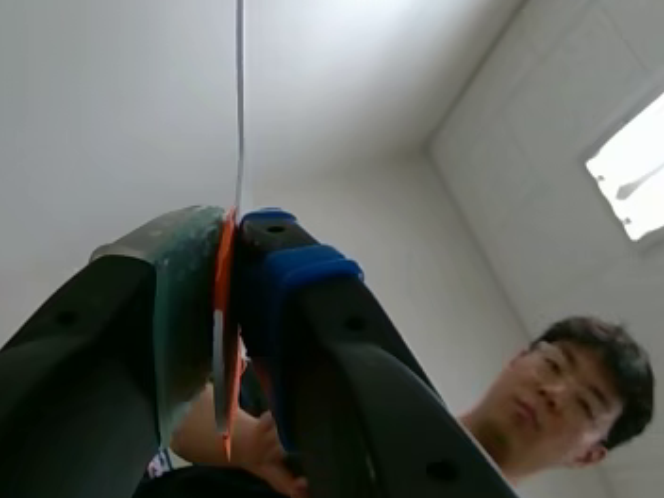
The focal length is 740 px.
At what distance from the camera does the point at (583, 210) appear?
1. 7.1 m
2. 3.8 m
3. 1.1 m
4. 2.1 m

4

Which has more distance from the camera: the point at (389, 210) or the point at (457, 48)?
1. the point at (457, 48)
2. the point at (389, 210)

2

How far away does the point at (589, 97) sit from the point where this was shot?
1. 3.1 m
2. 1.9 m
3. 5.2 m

2

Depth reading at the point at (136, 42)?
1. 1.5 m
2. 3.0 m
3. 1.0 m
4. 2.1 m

1

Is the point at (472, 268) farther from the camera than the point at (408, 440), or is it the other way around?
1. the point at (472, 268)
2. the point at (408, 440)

1

